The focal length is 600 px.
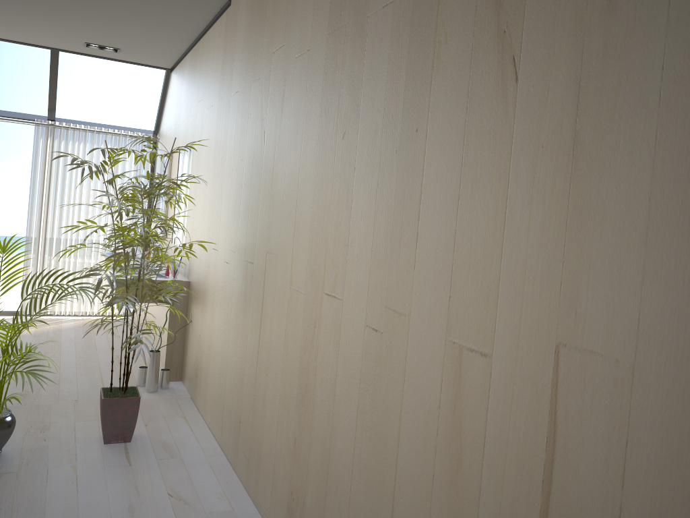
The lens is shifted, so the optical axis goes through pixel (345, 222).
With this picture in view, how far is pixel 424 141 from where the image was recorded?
1685mm

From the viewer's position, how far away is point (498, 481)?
4.29 ft

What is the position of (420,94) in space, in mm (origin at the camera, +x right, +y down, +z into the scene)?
(217, -371, 1726)

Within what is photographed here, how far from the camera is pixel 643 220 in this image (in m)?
1.03

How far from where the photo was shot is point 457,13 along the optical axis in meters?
1.59

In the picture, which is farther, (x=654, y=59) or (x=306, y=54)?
(x=306, y=54)

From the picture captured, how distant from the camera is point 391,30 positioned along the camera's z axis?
1.91 meters

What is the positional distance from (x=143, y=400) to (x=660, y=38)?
3921 mm

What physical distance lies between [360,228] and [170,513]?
1.64m

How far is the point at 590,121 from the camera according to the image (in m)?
1.15

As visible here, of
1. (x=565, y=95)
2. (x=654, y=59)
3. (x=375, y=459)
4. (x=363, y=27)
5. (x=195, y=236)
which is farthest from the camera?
(x=195, y=236)

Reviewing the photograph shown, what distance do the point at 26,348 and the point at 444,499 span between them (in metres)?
2.41

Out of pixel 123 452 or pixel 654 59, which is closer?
pixel 654 59

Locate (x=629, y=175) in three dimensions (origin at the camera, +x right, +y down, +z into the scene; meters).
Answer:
(0.51, -0.08, 1.06)

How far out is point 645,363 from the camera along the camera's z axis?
1004mm

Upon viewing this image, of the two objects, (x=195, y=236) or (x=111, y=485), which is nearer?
(x=111, y=485)

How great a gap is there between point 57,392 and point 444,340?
3487 mm

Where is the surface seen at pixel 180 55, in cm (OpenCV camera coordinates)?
(-157, -159, 568)

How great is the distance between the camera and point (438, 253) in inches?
62.3

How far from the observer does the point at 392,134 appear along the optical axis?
186 cm

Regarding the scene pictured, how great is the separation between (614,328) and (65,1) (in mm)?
4529

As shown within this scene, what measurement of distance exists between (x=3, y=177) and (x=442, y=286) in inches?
645

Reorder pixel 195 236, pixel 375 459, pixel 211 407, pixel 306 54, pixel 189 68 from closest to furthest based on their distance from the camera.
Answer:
pixel 375 459, pixel 306 54, pixel 211 407, pixel 195 236, pixel 189 68
